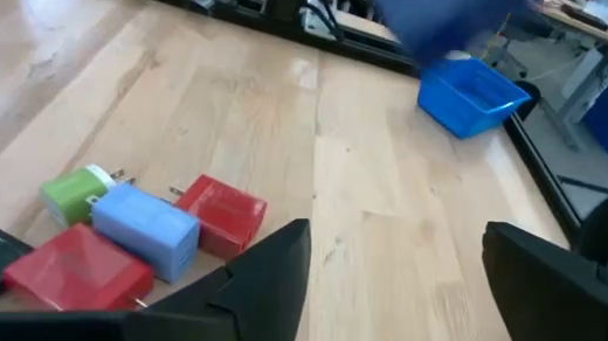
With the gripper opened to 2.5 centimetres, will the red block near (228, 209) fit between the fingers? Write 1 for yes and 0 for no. 0
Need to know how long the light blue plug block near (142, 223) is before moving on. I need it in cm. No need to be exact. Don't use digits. seven centimetres
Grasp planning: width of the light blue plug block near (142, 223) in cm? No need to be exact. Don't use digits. four centimetres
